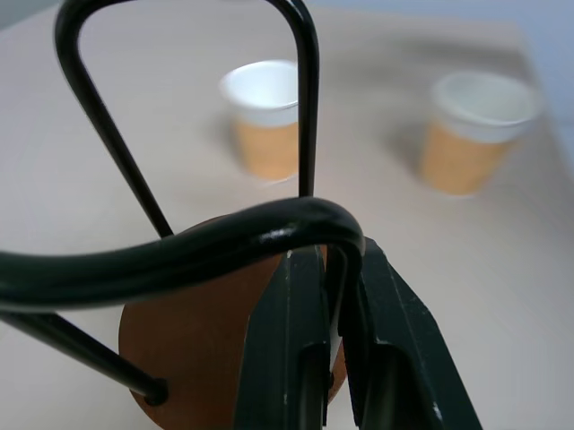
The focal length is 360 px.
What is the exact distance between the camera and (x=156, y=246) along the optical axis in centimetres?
5.1

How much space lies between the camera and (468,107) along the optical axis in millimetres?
276

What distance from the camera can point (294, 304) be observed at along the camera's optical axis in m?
0.065

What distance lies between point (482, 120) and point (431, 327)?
23.5cm

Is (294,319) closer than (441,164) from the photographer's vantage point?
Yes

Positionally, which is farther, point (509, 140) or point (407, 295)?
point (509, 140)

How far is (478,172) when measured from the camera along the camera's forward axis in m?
0.285

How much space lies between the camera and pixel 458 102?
277 mm

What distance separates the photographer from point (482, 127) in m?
0.252

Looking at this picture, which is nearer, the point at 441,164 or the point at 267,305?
the point at 267,305

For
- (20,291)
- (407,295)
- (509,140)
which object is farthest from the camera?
(509,140)

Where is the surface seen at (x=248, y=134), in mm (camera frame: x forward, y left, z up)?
(282, 30, 65)

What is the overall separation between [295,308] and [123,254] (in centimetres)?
3.1

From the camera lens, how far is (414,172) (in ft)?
1.067

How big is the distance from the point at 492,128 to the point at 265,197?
0.599ft

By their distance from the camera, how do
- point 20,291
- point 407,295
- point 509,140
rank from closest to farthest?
point 20,291, point 407,295, point 509,140

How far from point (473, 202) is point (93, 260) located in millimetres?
319

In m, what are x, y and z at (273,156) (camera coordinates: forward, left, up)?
(0.297, 0.011, 0.051)

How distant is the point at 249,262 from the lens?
5.2cm

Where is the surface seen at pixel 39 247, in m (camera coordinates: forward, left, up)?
(0.276, 0.196, -0.025)

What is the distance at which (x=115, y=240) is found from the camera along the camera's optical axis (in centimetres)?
27.8

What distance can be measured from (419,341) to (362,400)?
0.057ft
